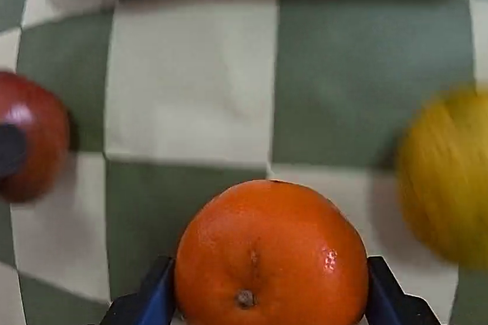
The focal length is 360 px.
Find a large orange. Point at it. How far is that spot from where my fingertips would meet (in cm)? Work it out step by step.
Where the fingertips would meet: pixel (270, 269), depth: about 12.9 cm
Large orange: pixel (272, 273), depth: about 9.0 cm
Forward = object depth - fingertip depth = 9.0 - 12.9 = -3.9 cm
Right of the fingertips: about 0.0 cm
Down from the fingertips: about -1.0 cm
Straight-line distance = sqrt(forward^2 + right^2 + down^2) = sqrt((-3.9)^2 + 0.0^2 + (-1.0)^2) = 4.0 cm
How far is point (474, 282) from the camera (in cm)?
12.5
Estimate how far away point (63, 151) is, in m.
0.15
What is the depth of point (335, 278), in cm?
9.1
